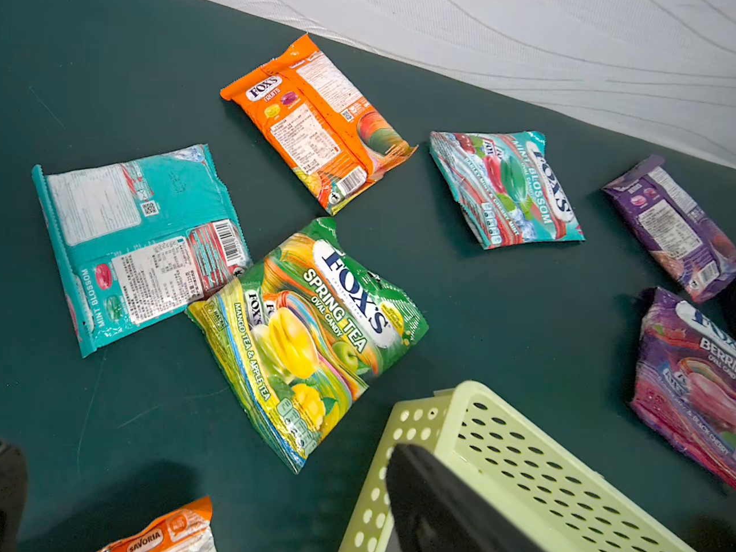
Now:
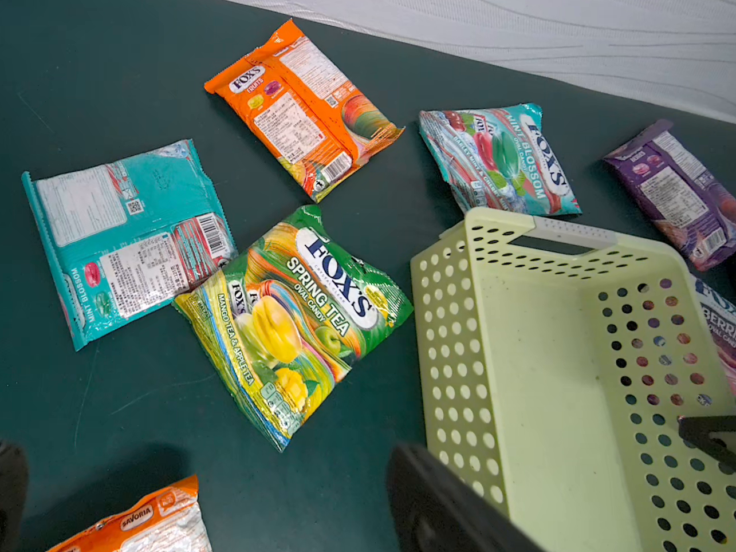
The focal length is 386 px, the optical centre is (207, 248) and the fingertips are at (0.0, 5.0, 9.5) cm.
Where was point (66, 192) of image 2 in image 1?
[79, 189]
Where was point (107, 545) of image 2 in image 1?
out of view
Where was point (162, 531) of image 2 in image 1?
out of view
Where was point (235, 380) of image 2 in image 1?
[250, 395]
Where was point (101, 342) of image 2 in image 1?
[109, 349]
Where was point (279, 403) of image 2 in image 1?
[296, 421]
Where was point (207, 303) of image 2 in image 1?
[223, 312]
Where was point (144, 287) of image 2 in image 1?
[157, 292]
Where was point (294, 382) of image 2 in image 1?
[311, 399]
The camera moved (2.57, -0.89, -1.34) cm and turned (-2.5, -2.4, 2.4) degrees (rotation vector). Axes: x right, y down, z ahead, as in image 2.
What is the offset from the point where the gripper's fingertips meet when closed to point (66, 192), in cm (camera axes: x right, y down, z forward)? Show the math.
Match in image 1: (79, 189)
Lens distortion: small
With the camera's turn undone = (79, 189) rotated by (2.5, 2.4, -2.4) degrees = (93, 178)
Disparity in x = 93 − 66 = 27 px
Pixels from centre = 93 − 207 = -114 px
Depth = (focal length × move right − pixels from centre × move ahead) / disparity = (386 × 2.57 − (-114) × (-1.34)) / 27 = (992.02 − 152.76) / 27 = 839.26 / 27 = 31.1 cm
Right of the camera ≈ -11.4 cm
Down from the camera ≈ -4.3 cm
Offset = (right, down, depth) − fingertips = (-11.4, -4.3, 31.1) − (0.0, 5.0, 9.5) = (-11.4, -9.3, 21.6) cm
Between the fingers? no
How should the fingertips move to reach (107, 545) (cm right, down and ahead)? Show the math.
Match in image 1: out of view, so can't triangulate
Estimated depth ≈ 23.8 cm
Right of the camera ≈ -6.2 cm
Down from the camera ≈ 17.2 cm
Offset = (right, down, depth) − fingertips = (-6.2, 17.2, 23.8) − (0.0, 5.0, 9.5) = (-6.2, 12.2, 14.3) cm
Between the fingers? no
